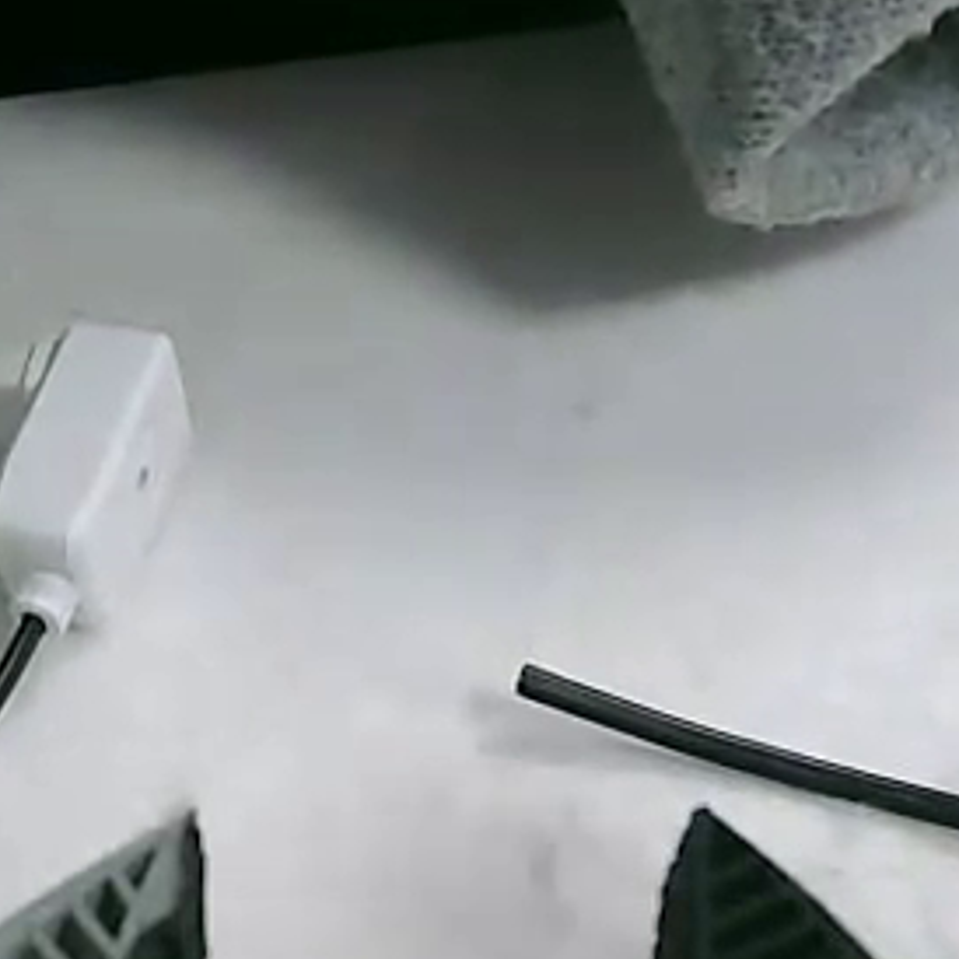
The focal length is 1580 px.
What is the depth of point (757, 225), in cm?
30.0
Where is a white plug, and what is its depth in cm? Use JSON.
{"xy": [99, 456], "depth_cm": 24.9}
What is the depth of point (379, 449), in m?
0.280
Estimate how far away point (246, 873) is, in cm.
23.4
